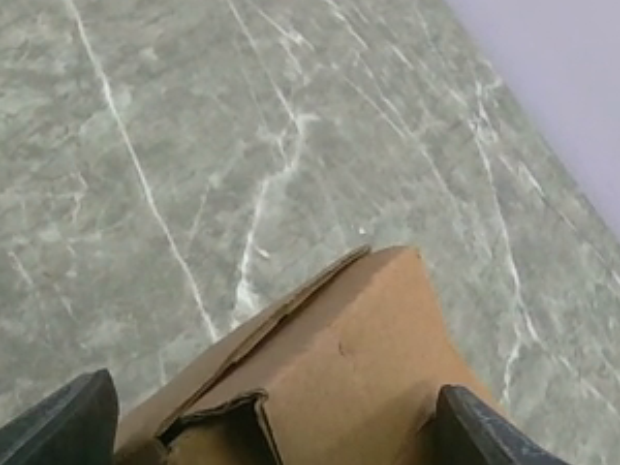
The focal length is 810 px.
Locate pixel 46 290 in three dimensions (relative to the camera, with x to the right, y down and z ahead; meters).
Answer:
(-0.107, 0.024, 0.328)

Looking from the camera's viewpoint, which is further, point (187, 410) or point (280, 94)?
point (280, 94)

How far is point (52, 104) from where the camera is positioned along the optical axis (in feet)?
1.25

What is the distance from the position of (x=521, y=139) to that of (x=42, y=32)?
1.245ft

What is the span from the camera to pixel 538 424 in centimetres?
47.1

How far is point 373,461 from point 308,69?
0.40 m

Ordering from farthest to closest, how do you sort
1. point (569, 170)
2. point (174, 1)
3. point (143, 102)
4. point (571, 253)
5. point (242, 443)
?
point (569, 170) → point (571, 253) → point (174, 1) → point (143, 102) → point (242, 443)

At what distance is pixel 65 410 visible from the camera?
0.12 m

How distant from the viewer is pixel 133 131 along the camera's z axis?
1.315 feet

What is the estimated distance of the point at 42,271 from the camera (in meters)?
0.33

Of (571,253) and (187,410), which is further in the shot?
(571,253)

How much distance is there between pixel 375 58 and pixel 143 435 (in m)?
0.47

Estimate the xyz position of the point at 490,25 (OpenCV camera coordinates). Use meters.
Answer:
(0.152, -0.173, 0.699)

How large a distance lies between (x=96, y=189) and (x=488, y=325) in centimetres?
25.1

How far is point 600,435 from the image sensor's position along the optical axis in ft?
1.65

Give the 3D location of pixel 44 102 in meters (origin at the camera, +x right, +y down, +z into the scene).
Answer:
(-0.122, -0.059, 0.378)

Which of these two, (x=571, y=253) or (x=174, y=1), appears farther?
(x=571, y=253)

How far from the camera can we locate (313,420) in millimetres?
129

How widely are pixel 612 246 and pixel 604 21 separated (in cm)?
17.8

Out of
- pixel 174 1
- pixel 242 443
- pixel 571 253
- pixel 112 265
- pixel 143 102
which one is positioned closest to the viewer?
pixel 242 443

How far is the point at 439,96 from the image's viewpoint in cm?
59.6

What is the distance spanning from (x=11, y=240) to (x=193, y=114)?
0.14 m

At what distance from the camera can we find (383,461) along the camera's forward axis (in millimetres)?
139
